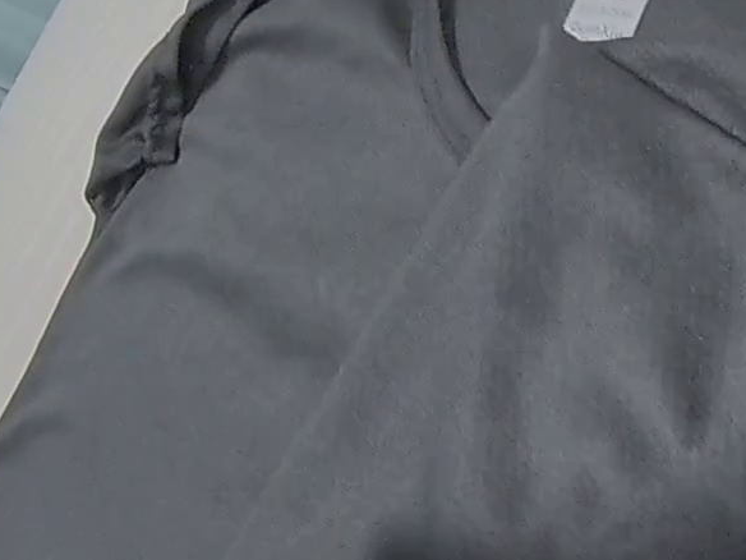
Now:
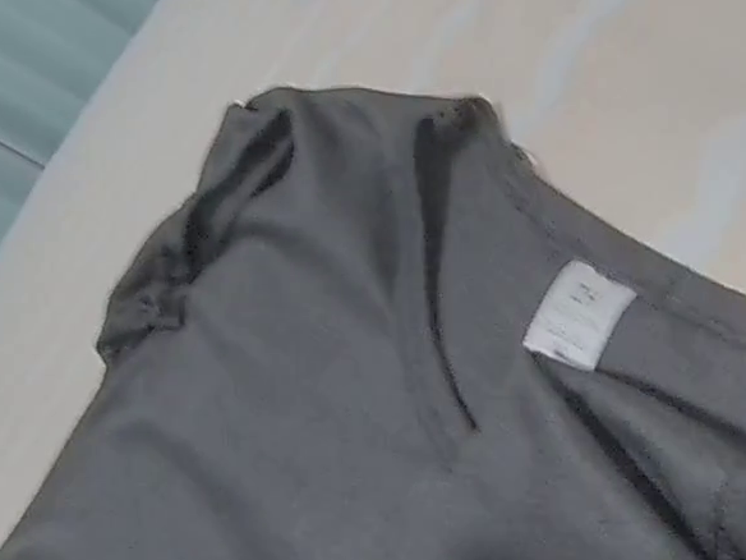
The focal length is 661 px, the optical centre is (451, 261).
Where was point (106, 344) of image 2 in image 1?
[98, 190]
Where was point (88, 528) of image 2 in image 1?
[90, 373]
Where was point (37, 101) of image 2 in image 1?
[3, 26]
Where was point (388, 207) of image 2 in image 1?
out of view
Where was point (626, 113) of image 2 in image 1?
out of view
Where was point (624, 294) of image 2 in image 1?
out of view
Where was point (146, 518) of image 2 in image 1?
[151, 339]
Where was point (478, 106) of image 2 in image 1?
out of view
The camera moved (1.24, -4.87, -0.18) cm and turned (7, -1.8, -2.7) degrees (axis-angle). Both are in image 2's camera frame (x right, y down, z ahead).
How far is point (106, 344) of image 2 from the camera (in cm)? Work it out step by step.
Same point in image 1: (98, 190)
Lens distortion: too large to triangulate
Depth by eye ≈ 32.6 cm
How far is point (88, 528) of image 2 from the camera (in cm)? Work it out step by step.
Same point in image 1: (90, 373)
Lens distortion: too large to triangulate
Depth by eye ≈ 27.4 cm
